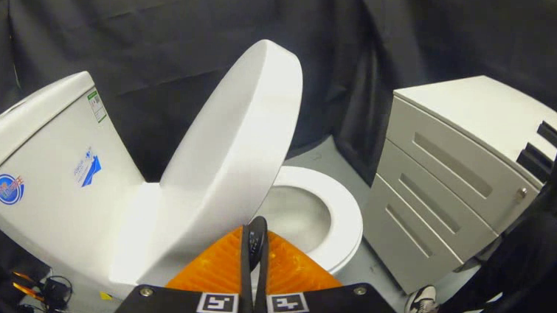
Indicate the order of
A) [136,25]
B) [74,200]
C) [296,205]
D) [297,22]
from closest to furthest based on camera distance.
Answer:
[74,200]
[296,205]
[136,25]
[297,22]

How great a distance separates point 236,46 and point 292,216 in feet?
2.592

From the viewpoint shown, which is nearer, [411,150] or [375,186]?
[411,150]

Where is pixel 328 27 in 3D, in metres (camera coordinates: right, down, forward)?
(0.258, -0.701, 0.992)

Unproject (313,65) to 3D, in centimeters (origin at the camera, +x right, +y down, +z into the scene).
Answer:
(17.7, -49.6, 107.2)

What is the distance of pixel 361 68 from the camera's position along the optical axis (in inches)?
42.07

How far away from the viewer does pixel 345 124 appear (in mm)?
1259

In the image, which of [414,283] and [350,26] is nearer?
[414,283]

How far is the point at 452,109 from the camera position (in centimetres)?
34.5

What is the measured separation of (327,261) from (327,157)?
3.266ft

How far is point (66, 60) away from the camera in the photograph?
63.0cm

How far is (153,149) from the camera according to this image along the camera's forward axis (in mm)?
1020

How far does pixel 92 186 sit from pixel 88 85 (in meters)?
0.207

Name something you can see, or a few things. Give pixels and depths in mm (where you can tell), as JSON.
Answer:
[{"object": "dark trouser leg", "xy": [516, 260]}, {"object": "grey drawer cabinet", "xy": [457, 164], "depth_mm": 325}, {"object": "toilet lid", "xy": [236, 135]}, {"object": "white toilet", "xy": [133, 208], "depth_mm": 390}]

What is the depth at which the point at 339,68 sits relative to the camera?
111.9 cm

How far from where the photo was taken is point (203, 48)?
0.852 m

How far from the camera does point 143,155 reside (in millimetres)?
1016

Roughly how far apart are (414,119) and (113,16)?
3.576 feet
